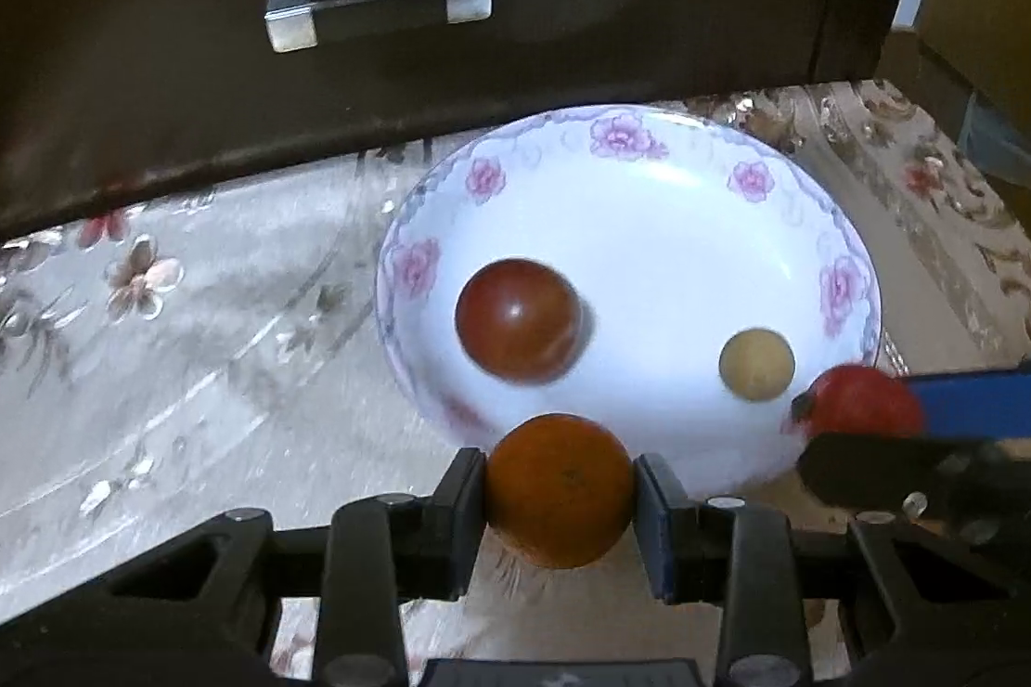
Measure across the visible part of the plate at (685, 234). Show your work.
Physical span ≈ 17.8 cm
Opposite edges: (385, 238), (878, 346)
Span in pixels = √((878 - 385)² + (346 - 238)²) = 505 px
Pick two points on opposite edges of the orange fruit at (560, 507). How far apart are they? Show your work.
Physical span ≈ 3.3 cm
Opposite edges: (560, 414), (560, 567)
Span in pixels = 567 - 414 = 153 px
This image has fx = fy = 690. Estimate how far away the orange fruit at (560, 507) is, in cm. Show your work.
Depth = focal length × physical span / span in pixels = 690 × 3.3 / 153 = 14.9 cm
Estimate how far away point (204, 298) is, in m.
0.260
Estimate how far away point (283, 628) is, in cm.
18.7
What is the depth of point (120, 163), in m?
0.269
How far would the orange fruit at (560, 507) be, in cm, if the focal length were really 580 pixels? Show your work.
Depth = focal length × physical span / span in pixels = 580 × 3.3 / 153 = 12.5 cm
